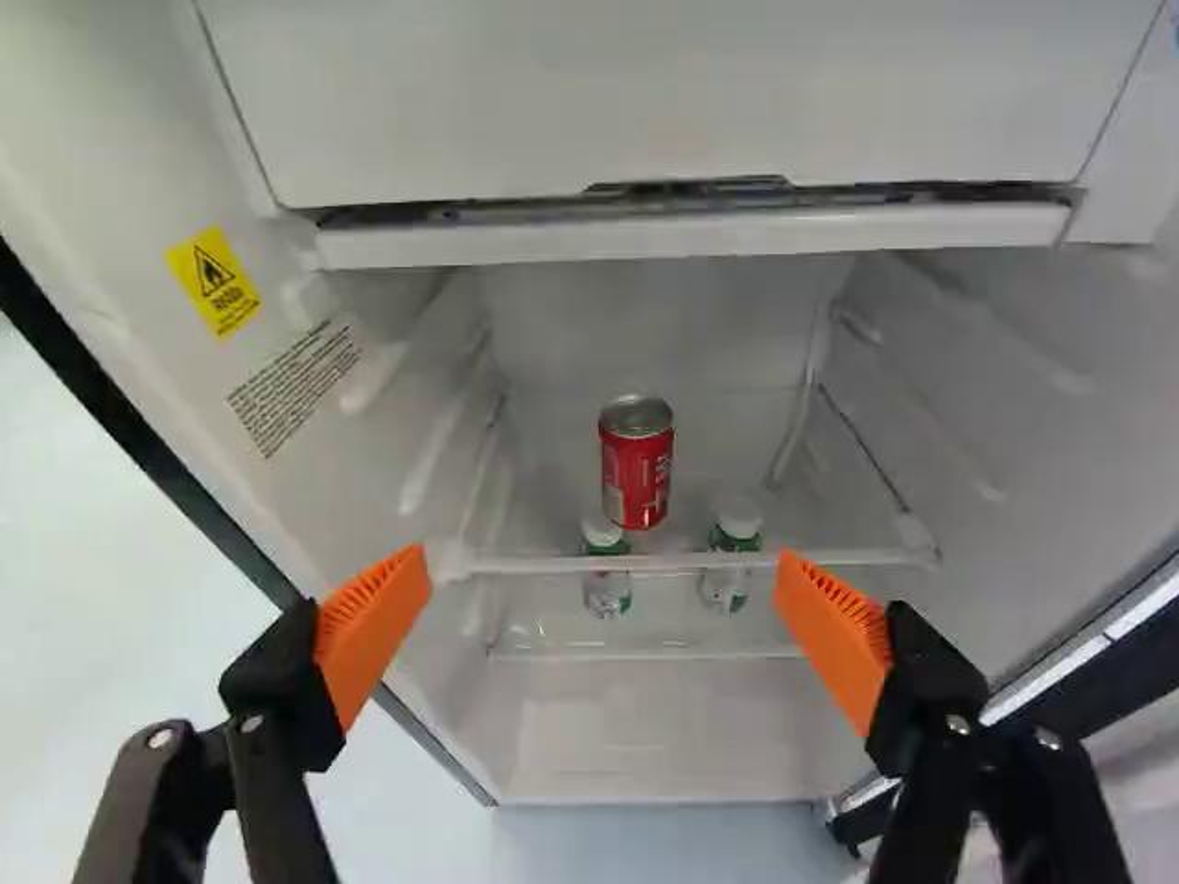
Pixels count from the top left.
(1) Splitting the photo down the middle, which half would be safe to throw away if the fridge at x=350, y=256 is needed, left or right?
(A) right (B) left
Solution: (A) right
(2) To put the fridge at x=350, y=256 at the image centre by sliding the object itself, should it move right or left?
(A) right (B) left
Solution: (A) right
